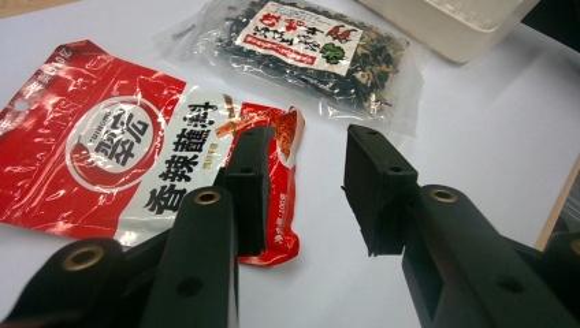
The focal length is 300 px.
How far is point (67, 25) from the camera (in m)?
0.310
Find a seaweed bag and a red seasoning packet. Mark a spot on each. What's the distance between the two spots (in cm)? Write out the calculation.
Seaweed bag: pixel (290, 43), depth ≈ 31.5 cm
Red seasoning packet: pixel (119, 135), depth ≈ 22.9 cm
Difference in the image plane ≈ 17.1 cm
Depth difference = 31.5 - 22.9 = 8.6 cm
Distance = √(difference in the image plane² + depth difference²) = √(17.1² + 8.6²) = 19.1 cm
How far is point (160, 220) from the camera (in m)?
0.197
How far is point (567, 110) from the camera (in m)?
0.367
